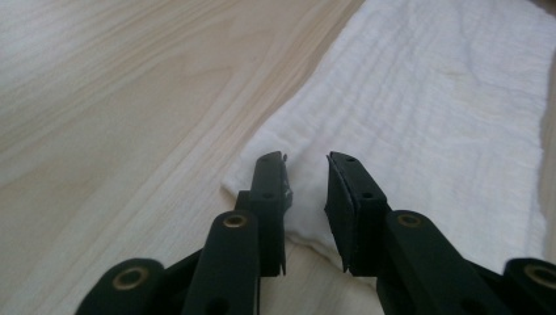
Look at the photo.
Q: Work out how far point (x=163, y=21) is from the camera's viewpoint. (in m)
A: 0.147 m
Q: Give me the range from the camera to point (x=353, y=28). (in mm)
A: 175 mm
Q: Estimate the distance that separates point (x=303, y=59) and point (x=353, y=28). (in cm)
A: 4.4 cm
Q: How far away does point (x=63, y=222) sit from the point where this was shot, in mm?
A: 95 mm
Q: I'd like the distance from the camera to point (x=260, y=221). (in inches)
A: 2.8 in
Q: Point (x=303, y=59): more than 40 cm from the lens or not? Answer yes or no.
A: No
